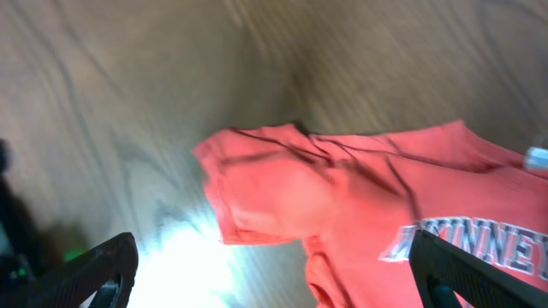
Question: How far away from the viewer does pixel [74, 169] sit?
Options: 17.6 cm | 75.8 cm | 8.5 cm | 36.5 cm
Answer: 36.5 cm

Question: In this picture, how far from the camera is pixel [276, 289]?
Options: 68.7 cm | 46.7 cm | 31.7 cm | 101.1 cm
Answer: 31.7 cm

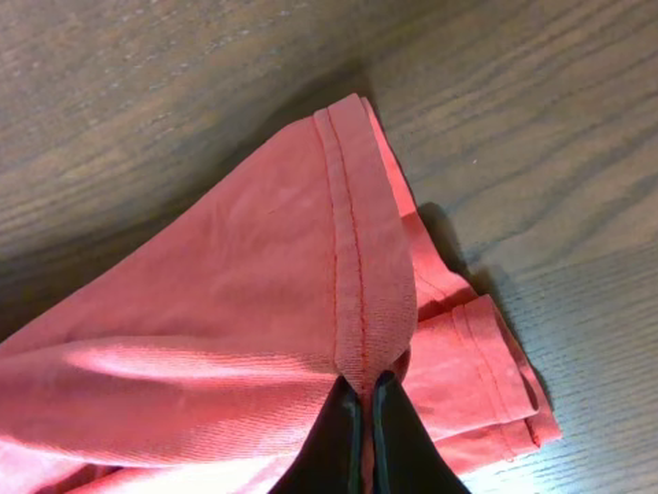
Question: How far away from the viewer does pixel [409, 188] sit?
Options: 19.6 cm | 31.9 cm
Answer: 19.6 cm

Question: In this picture, how far from the camera is pixel [33, 166]?
Options: 21.8 cm | 47.8 cm | 10.0 cm
Answer: 21.8 cm

